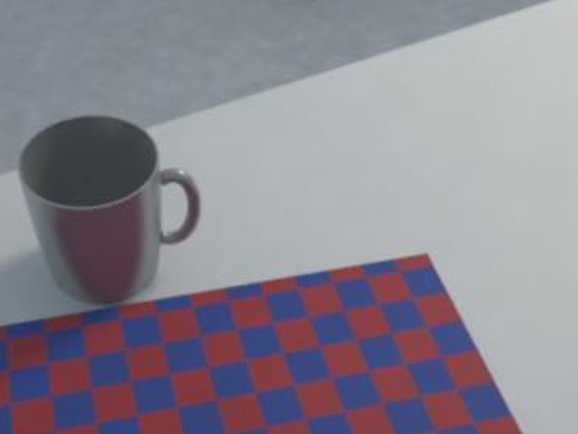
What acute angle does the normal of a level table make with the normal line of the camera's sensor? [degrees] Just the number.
45
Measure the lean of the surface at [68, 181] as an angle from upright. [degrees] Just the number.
3
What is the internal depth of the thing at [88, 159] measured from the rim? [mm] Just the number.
98
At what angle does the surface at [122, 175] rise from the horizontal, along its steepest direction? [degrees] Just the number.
87
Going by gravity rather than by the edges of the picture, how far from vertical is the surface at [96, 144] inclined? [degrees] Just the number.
1
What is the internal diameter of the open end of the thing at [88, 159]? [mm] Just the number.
89
